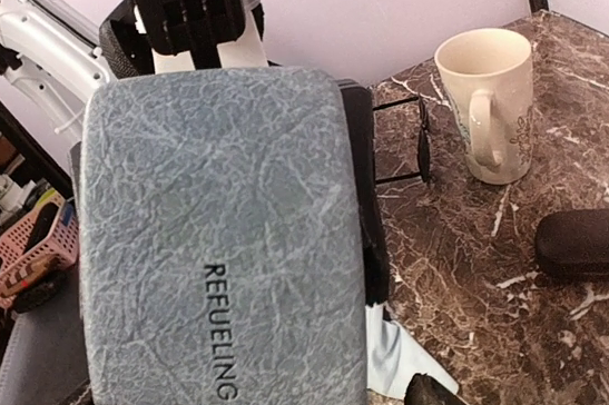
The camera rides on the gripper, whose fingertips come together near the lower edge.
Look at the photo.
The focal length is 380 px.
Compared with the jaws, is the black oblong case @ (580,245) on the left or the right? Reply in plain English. For alignment with the black oblong case @ (580,245), the direction of travel is right.
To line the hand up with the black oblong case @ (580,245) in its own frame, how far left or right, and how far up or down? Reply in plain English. The in-plane displacement from the gripper axis to the black oblong case @ (580,245) amounts to 25.4 cm to the right and 3.6 cm down.
